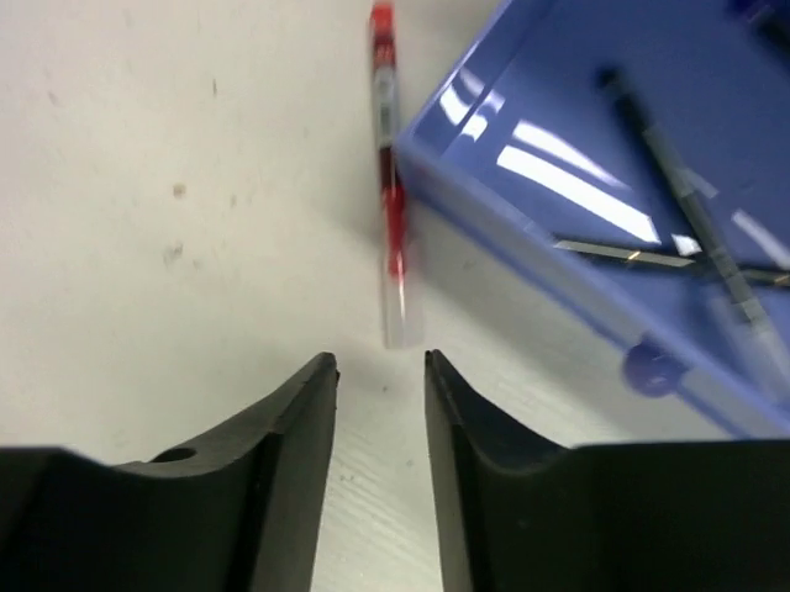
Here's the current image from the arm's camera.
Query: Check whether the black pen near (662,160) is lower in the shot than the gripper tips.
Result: No.
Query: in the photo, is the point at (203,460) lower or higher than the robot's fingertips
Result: In the photo, the point at (203,460) appears lower than the robot's fingertips.
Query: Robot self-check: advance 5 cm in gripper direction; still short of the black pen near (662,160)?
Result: yes
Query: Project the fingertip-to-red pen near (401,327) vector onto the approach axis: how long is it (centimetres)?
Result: Roughly 4.2 cm.
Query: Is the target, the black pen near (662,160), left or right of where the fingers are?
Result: The black pen near (662,160)? right.
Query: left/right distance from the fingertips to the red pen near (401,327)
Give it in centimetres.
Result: That's 0.7 cm right.
